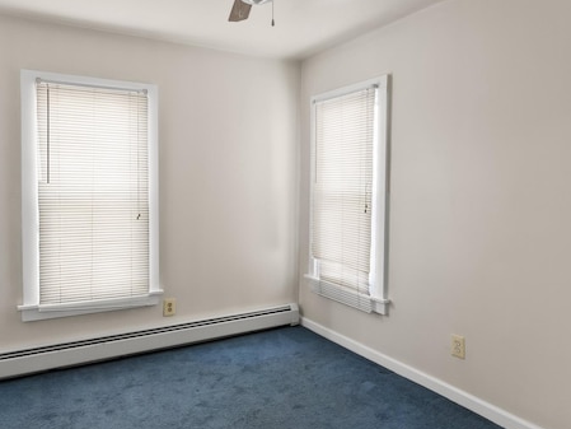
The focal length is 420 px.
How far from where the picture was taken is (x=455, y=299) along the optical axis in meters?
2.70

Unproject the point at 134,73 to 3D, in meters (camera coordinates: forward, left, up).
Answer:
(3.22, 1.19, 1.11)

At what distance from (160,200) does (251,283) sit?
1.14 meters

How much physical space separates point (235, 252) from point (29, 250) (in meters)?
1.63

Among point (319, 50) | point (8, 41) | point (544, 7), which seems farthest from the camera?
point (319, 50)

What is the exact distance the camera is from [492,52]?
2434 millimetres

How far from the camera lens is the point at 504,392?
8.10 feet

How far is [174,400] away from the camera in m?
2.64

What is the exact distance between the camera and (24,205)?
2851 millimetres

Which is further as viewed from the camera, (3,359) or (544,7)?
(3,359)

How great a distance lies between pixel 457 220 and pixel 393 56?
1248 mm

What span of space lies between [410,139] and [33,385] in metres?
3.04

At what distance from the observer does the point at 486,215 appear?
252 centimetres

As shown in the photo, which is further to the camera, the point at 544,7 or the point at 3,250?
the point at 3,250

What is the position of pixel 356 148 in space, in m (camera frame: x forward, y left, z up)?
(3.35, -0.56, 0.52)

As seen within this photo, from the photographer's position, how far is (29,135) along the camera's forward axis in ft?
9.31

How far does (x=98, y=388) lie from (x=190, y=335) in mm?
861

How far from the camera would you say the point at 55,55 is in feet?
9.56

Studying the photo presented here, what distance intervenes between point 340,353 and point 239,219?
4.60 feet

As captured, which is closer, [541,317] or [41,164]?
[541,317]

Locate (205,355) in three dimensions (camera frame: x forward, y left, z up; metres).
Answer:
(3.34, 0.63, -1.10)

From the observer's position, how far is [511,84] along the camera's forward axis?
2.35 meters

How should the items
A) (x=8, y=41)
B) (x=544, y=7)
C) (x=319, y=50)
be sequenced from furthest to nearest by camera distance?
(x=319, y=50) > (x=8, y=41) > (x=544, y=7)
